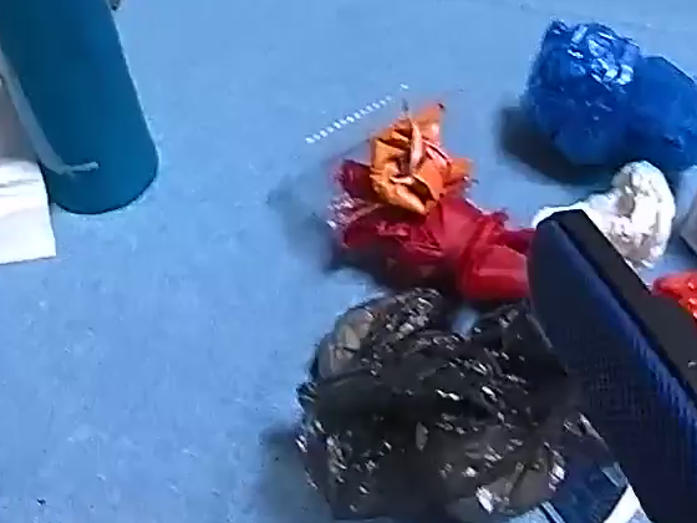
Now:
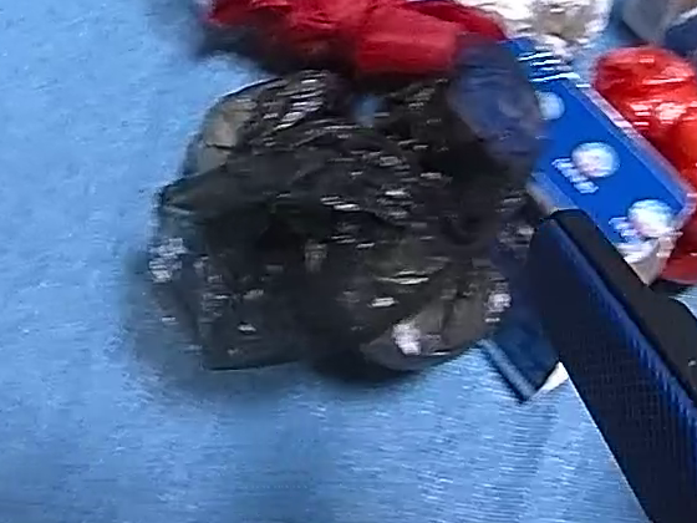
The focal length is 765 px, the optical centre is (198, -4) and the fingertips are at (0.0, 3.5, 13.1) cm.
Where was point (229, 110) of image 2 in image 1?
[354, 320]
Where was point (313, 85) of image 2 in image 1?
[422, 303]
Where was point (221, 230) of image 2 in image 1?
[350, 415]
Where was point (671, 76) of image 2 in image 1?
out of view
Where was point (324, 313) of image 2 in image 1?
[425, 480]
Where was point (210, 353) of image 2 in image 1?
[336, 508]
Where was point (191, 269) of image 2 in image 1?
[324, 444]
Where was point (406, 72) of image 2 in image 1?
[498, 298]
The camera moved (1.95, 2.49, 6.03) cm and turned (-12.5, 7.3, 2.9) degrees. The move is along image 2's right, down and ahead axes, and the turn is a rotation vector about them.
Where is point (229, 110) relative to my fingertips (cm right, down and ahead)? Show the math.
In image 1: (354, 320)
Lens distortion: too large to triangulate
Depth ≈ 24.1 cm
Right of the camera = (x − centre x) × depth / focal length = (229 − 198) × 24.1 / 765 = 1.0 cm
Down from the camera = (y − centre y) × depth / focal length = (110 − (-4)) × 24.1 / 765 = 3.6 cm
From the fingertips = (right, down, depth) − fingertips = (1.0, 3.6, 24.1) − (0.0, 3.5, 13.1) = (1.0, 0.1, 11.0) cm
Between the fingers? no
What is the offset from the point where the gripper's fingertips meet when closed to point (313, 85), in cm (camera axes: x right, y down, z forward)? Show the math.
In image 1: (422, 303)
Lens distortion: too large to triangulate
Depth ≈ 23.2 cm
Right of the camera = (x − centre x) × depth / focal length = (313 − 198) × 23.2 / 765 = 3.5 cm
Down from the camera = (y − centre y) × depth / focal length = (85 − (-4)) × 23.2 / 765 = 2.7 cm
From the fingertips = (right, down, depth) − fingertips = (3.5, 2.7, 23.2) − (0.0, 3.5, 13.1) = (3.5, -0.8, 10.1) cm
Between the fingers? no
